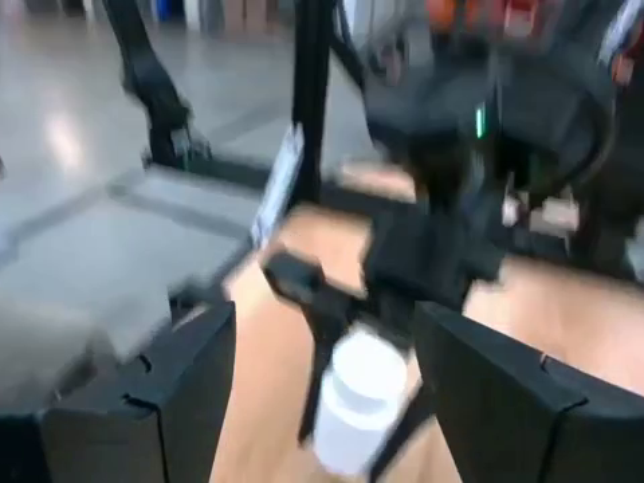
Q1. Compute the up-down displacement of the held bottle at (365,392) from the gripper's pointing axis in the end effector's frame. In mm, please. No need to be exact.
A1. Down: 77 mm

Q2. Is the gripper more to the left than the held bottle at (365,392) is? (Y/N)
A2. Y

Q3. Measured only along the gripper's pointing direction, how far away from the fingertips is the held bottle at (365,392) in mm? No need to be exact.
A3. 66 mm

